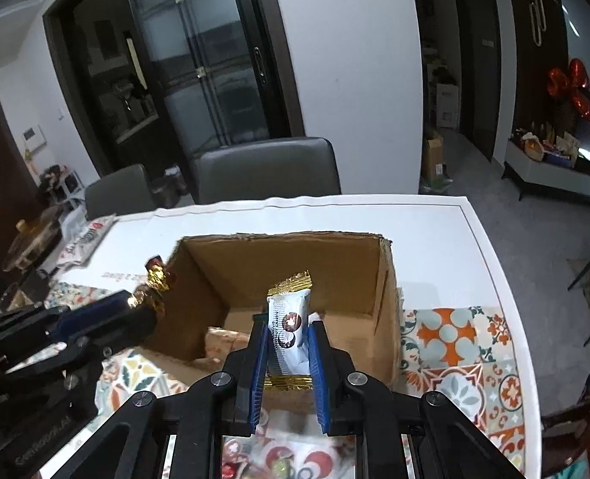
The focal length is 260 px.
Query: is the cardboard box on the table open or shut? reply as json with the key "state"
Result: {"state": "open"}
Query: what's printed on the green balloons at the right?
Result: the balloons are red, not green
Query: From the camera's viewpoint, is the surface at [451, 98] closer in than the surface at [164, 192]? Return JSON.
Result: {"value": false}
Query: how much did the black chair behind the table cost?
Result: can't tell from the photo
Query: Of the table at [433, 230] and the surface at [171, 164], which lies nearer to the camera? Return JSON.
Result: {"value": "table at [433, 230]"}
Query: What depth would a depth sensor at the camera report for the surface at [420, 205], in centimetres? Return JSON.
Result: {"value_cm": 51}
